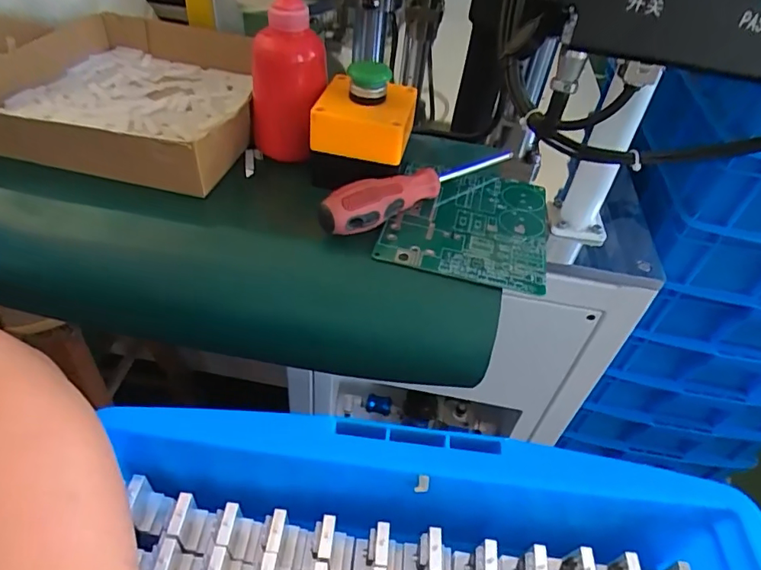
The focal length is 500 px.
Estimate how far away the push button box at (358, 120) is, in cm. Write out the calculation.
Edge pixels: (310, 114), (414, 114)
Physical size across the view ≈ 8.1 cm
Size in pixels = 414 - 310 = 104 px
Depth = focal length · physical size / size in pixels = 500 · 8.1 / 104 = 38.9 cm
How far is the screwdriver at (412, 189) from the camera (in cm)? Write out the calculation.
Edge pixels: (318, 211), (513, 155)
Physical size across the view ≈ 15.9 cm
Size in pixels = √((513 - 318)² + (211 - 155)²) = 203 px
Depth = focal length · physical size / size in pixels = 500 · 15.9 / 203 = 39.2 cm
